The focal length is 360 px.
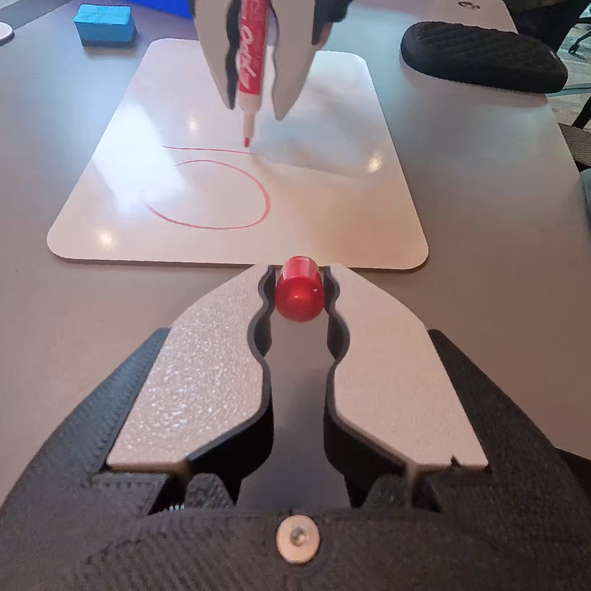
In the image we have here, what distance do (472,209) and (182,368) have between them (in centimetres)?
24.9

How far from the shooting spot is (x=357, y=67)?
1.282 ft

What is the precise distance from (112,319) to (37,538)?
0.14 meters

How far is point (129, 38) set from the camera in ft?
1.21

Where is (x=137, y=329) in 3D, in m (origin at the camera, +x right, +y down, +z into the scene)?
(-0.079, 0.017, 0.182)

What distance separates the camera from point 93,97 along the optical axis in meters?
0.31

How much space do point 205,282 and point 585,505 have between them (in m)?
0.18

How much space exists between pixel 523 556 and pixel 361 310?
6.2 cm

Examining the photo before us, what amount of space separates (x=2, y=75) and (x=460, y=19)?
581mm

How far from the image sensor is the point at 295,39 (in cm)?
21.8

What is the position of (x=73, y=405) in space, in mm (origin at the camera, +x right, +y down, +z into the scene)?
(-96, 48, 157)

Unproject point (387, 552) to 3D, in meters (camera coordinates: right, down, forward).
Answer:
(0.013, 0.035, 0.049)

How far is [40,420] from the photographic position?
153 millimetres

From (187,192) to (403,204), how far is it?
151mm

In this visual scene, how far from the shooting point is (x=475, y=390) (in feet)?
0.26

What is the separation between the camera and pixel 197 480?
6.0 centimetres

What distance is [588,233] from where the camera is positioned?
0.840 feet

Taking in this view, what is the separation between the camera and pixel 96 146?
26.7 centimetres
